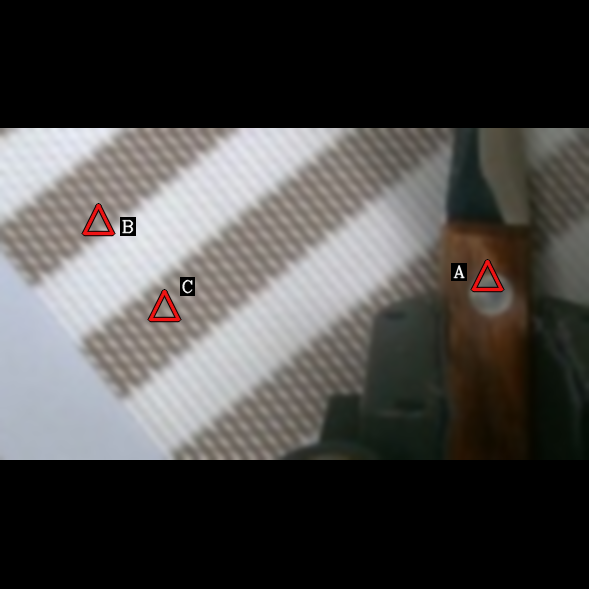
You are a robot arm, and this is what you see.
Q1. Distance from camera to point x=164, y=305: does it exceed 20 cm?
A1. no

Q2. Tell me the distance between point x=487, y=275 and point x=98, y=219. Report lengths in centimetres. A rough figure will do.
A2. about 6 cm

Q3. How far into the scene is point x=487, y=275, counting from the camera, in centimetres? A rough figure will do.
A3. about 9 cm

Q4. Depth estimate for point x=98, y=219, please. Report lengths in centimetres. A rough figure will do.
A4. about 12 cm

